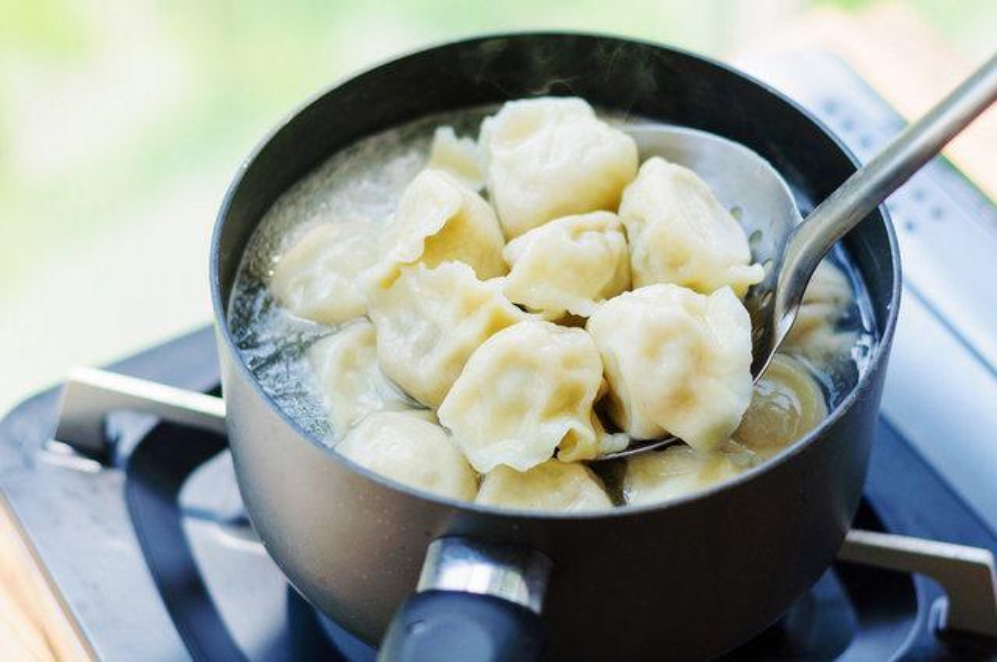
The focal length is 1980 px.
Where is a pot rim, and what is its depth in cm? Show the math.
Location: (517, 511)
Edges: (209, 254), (887, 343)
Span in the image = √((887 - 209)² + (343 - 254)²) = 684 px
Real span ≈ 17.5 cm
Distance = focal length · real span / span in the image = 1980 · 17.5 / 684 = 50.7 cm
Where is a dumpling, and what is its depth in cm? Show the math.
Location: (675, 362)
Edges: (620, 295), (732, 430)
Span in the image = √((732 - 620)² + (430 - 295)²) = 175 px
Real span ≈ 4.8 cm
Distance = focal length · real span / span in the image = 1980 · 4.8 / 175 = 54.3 cm
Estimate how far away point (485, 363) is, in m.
0.542
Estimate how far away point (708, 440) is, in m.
0.538
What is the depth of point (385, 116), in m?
0.638
